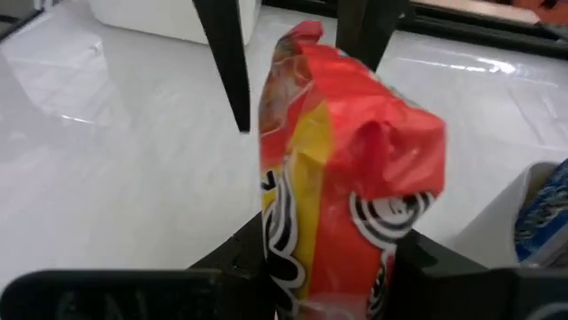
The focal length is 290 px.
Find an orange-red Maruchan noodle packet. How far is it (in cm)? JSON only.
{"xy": [353, 146], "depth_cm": 5.2}
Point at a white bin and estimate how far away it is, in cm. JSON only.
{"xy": [166, 18], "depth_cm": 30.0}
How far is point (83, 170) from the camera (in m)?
0.210
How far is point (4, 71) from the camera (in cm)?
25.7
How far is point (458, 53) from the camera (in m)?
0.397
